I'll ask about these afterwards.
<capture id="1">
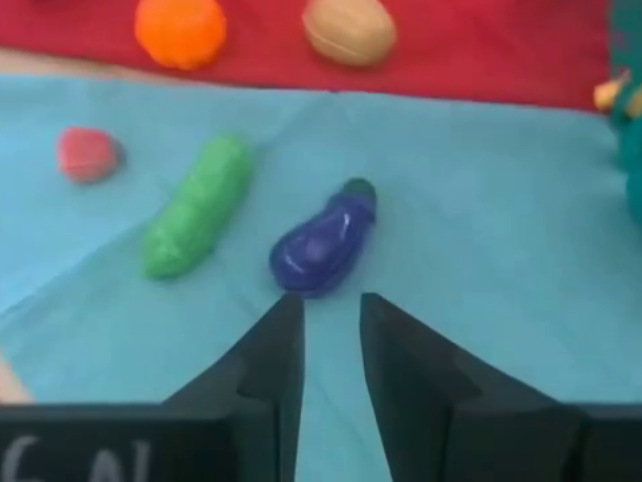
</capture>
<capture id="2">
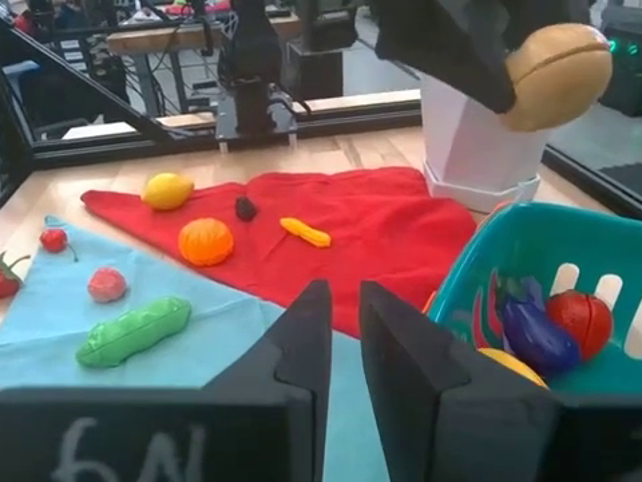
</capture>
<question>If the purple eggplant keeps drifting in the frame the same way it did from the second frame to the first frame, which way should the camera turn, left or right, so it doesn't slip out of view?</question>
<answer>left</answer>
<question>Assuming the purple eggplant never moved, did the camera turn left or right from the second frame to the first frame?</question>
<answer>right</answer>
